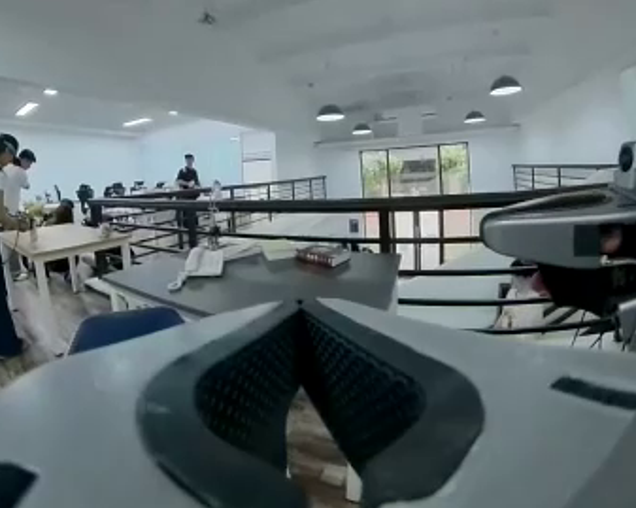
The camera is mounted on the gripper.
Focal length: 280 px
Out of pixel x=391, y=16 and pixel x=357, y=40, closest to the camera is pixel x=391, y=16.
In camera coordinates, pixel x=172, y=80 has a depth of 10 feet.
Judging by eye, pixel x=46, y=25 is 4 feet from the camera.
Of pixel x=168, y=206 and pixel x=236, y=51, the one farther from the camera is pixel x=236, y=51.
